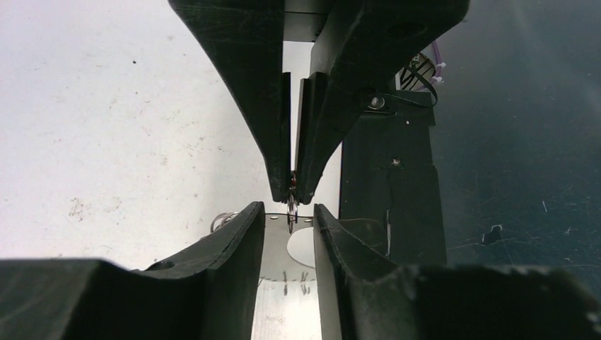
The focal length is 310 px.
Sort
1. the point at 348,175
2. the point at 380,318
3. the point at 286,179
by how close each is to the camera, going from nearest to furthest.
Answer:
the point at 380,318, the point at 286,179, the point at 348,175

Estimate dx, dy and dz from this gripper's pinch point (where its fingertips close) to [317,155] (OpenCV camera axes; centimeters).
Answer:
(1.3, -2.4, -2.5)

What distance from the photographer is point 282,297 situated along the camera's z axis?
35.7 centimetres

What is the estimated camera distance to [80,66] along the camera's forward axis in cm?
53.2

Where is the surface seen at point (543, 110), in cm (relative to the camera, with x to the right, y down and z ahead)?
(38.0, -9.8, 47.0)

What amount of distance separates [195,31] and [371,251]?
0.239 ft

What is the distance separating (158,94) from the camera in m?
0.499

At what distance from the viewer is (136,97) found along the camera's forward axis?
497mm

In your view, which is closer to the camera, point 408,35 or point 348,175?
point 408,35

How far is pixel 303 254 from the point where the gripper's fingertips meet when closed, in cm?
24.2

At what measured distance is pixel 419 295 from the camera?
31 mm

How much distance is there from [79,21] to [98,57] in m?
0.120

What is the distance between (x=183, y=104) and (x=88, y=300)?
50.0 cm

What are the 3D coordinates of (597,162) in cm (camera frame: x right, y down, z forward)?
(42.1, -1.6, 42.8)

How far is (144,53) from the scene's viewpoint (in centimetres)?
54.3

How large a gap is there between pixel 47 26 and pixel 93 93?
8.66 inches

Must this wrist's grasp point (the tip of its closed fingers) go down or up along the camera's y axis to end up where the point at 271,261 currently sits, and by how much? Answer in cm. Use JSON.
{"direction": "down", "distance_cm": 9.0}

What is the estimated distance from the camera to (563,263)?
1.205ft

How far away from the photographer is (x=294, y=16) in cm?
10.1

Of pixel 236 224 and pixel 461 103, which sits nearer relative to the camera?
pixel 236 224

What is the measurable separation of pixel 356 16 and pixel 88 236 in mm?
449

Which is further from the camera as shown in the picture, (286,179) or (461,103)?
(461,103)

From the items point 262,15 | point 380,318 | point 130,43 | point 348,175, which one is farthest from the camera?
point 130,43

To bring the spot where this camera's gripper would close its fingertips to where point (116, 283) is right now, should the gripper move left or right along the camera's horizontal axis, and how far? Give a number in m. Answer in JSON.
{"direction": "left", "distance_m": 0.017}

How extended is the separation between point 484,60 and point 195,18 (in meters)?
0.590

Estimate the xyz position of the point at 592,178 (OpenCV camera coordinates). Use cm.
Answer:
(40.4, 0.6, 41.7)

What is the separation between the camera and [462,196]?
40.9 centimetres
